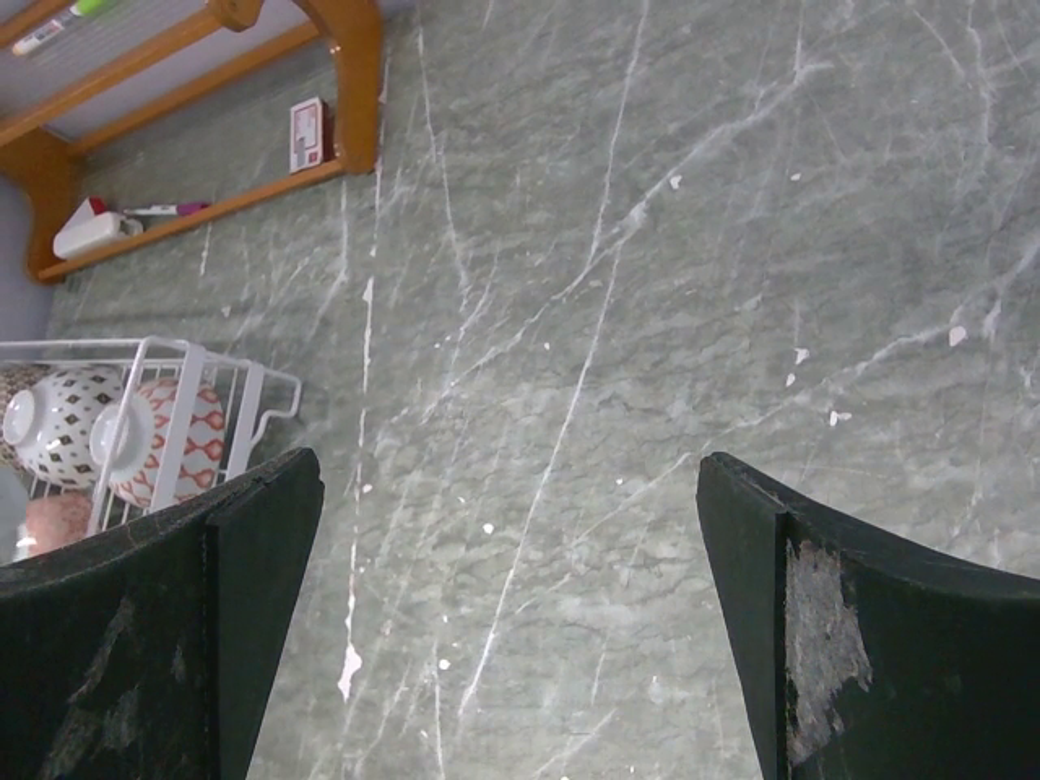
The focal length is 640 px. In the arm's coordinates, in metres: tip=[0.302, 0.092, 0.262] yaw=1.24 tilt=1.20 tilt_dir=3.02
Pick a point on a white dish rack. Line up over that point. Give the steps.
White dish rack: at (257, 394)
Going straight down, the gripper lands at: (730, 520)
Error right in the image ~ -0.342 m
Error up in the image ~ 0.101 m
Image right, in the arm's axes = (cos(yaw), sin(yaw)) = (cos(1.24), sin(1.24)) = (0.325, 0.946)
Image up, in the arm's axes = (-sin(yaw), cos(yaw)) = (-0.946, 0.325)
Move = error right * image right + error up * image up = -0.342 * (0.325, 0.946) + 0.101 * (-0.946, 0.325) = (-0.207, -0.291) m
New position = tip + move = (0.302, 0.092) + (-0.207, -0.291) = (0.095, -0.199) m
Distance to move = sqrt((-0.207)**2 + (-0.291)**2) = 0.357 m
Lined up to begin with (within 0.02 m)? 0.357 >= 0.02, so no
